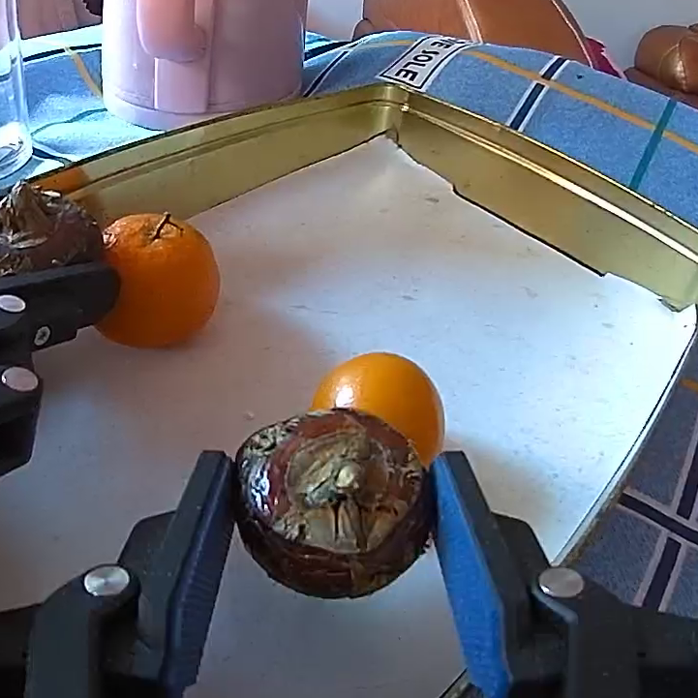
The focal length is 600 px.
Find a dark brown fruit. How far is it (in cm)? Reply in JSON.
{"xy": [333, 502], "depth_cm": 10.1}
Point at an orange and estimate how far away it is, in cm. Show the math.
Position in the image: (162, 257)
Opposite edges: (155, 347), (165, 213)
Apparent size = sqrt((165 - 155)^2 + (347 - 213)^2) = 134 px
Physical size ≈ 4.2 cm
Depth = focal length * physical size / apparent size = 600 * 4.2 / 134 = 18.8 cm
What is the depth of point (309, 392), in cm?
18.5
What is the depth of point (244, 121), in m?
0.240
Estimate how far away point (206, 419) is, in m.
0.171
